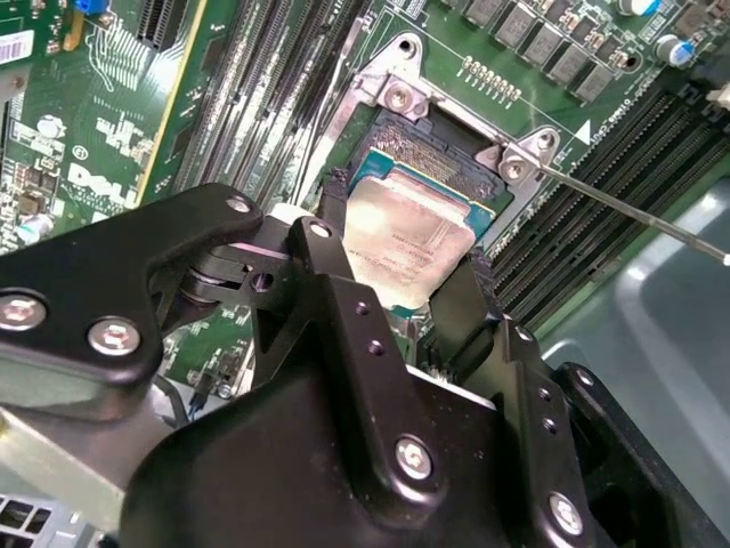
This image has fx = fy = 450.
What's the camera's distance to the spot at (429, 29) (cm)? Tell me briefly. The camera sees the spot at (429, 29) at a depth of 13.5 centimetres.
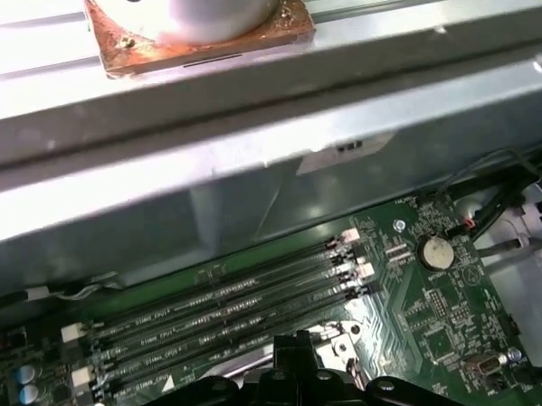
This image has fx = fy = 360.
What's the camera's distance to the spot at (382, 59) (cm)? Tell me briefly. The camera sees the spot at (382, 59) at a depth of 6.8 centimetres.
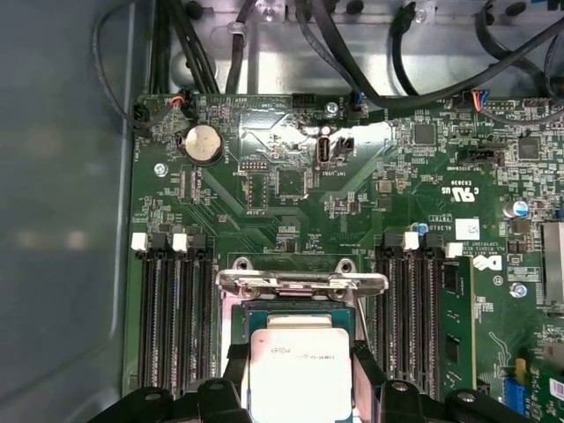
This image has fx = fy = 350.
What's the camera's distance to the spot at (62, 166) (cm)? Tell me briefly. The camera sees the spot at (62, 166) at a depth of 13.7 centimetres.
